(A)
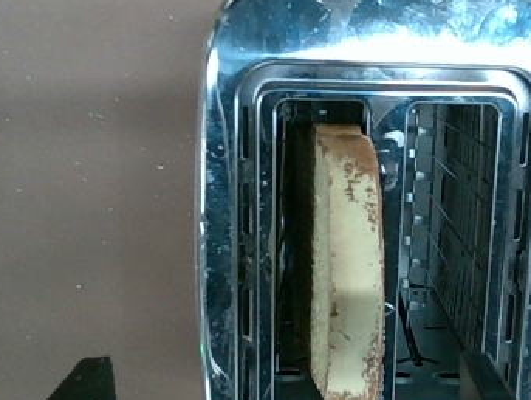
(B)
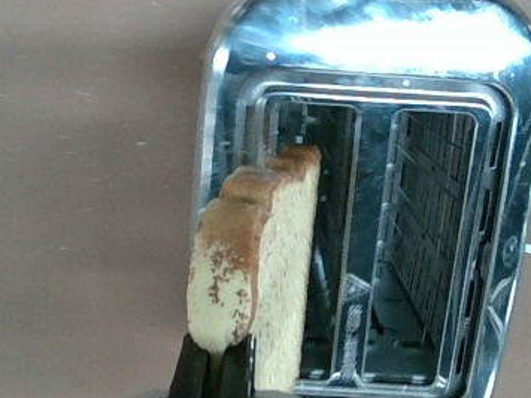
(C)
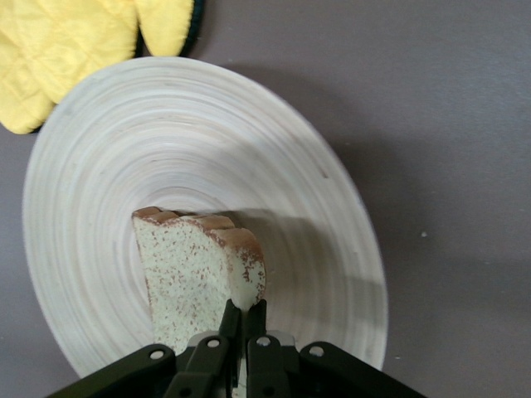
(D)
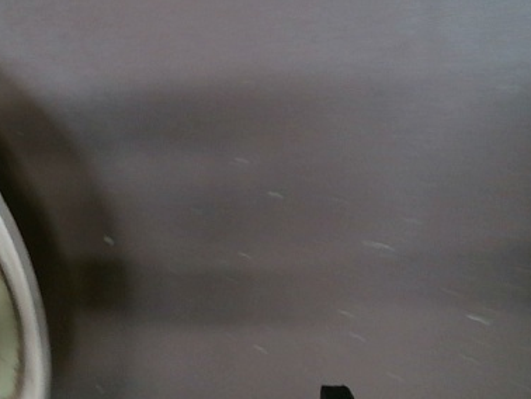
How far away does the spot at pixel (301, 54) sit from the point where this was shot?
approximately 24.4 centimetres
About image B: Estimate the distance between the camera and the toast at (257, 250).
approximately 16.9 centimetres
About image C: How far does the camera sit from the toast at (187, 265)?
approximately 18.6 centimetres
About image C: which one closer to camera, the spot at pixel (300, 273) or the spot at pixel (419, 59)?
the spot at pixel (419, 59)
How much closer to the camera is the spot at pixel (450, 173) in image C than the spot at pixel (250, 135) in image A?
5.6 centimetres
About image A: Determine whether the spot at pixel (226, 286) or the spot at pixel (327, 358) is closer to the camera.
the spot at pixel (327, 358)
